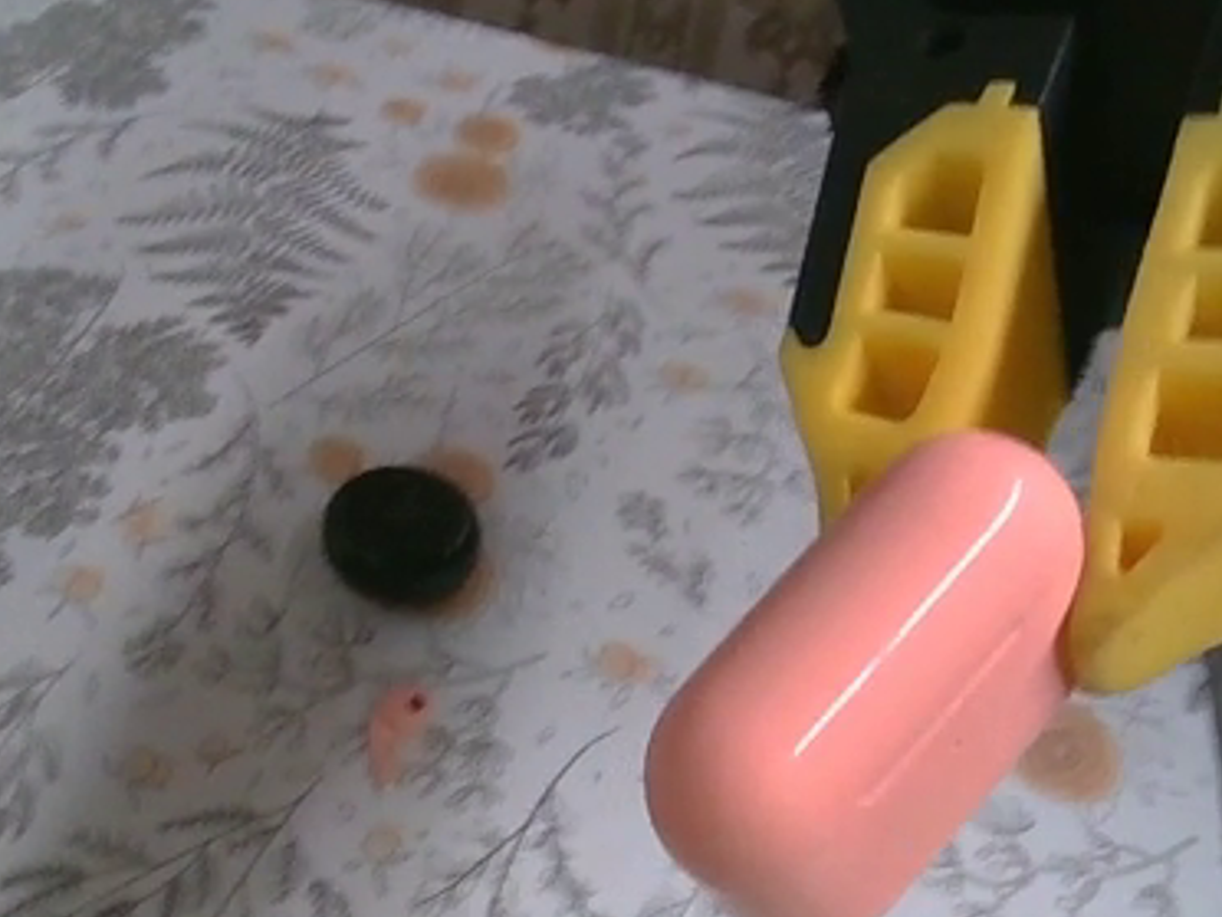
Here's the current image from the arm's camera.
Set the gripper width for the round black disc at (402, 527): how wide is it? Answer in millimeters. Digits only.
48

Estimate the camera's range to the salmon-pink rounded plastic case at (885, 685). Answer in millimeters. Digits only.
129

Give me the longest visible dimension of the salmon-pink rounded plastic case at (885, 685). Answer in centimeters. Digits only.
5.7

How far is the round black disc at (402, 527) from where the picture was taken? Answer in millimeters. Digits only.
390

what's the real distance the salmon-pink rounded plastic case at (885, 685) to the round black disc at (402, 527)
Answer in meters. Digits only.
0.274

